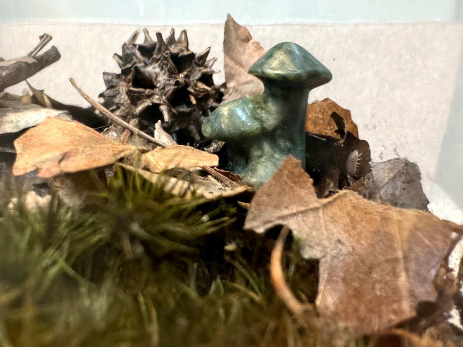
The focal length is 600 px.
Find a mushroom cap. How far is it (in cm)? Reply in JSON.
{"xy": [290, 68], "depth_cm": 13.2}
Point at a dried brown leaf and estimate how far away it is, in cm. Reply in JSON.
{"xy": [355, 249], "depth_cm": 10.6}
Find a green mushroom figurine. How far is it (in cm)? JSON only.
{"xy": [269, 114], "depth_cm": 14.2}
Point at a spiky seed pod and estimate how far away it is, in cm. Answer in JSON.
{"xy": [162, 87], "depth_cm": 16.3}
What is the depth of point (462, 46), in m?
0.161
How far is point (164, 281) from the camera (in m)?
0.103
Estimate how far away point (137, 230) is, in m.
0.105
